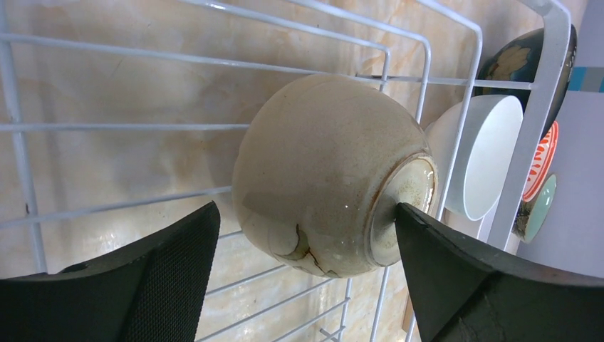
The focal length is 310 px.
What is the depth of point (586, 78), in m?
0.407
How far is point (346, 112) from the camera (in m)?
0.132
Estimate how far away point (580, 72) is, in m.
0.410
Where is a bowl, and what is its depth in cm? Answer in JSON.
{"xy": [334, 162], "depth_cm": 12.5}
